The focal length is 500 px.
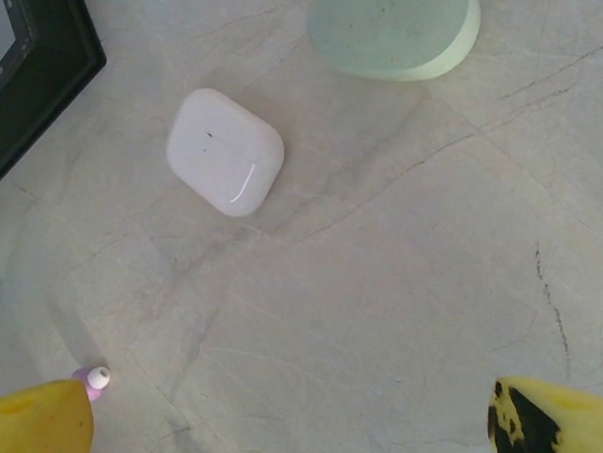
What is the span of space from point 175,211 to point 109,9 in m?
0.13

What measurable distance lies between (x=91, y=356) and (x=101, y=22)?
0.20 m

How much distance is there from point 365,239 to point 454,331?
0.05m

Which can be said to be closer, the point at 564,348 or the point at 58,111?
the point at 564,348

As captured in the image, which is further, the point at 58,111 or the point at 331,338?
the point at 58,111

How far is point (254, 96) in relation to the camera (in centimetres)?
22.7

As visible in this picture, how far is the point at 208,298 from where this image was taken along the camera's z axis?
0.25m

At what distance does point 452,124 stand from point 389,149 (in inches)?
1.00

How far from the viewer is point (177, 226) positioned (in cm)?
25.6

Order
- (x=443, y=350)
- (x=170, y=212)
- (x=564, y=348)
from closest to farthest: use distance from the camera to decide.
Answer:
(x=564, y=348), (x=443, y=350), (x=170, y=212)

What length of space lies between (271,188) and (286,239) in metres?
0.02

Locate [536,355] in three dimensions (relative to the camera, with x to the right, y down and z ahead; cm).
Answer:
(7.9, 4.3, 17.0)

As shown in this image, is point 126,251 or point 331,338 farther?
point 126,251

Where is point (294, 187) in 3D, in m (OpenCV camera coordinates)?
(-0.003, -0.017, 0.217)

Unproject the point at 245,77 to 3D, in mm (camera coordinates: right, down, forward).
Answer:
(-26, -69, 229)

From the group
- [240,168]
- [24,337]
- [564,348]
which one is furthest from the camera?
[24,337]

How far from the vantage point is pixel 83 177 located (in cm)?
29.6

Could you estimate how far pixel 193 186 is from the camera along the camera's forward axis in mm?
226

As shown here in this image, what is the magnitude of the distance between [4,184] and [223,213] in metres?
0.21

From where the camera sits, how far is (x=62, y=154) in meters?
0.31

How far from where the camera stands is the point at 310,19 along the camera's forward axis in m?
0.18

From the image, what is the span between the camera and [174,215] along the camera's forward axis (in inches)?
10.10

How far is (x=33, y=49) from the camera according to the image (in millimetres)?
251
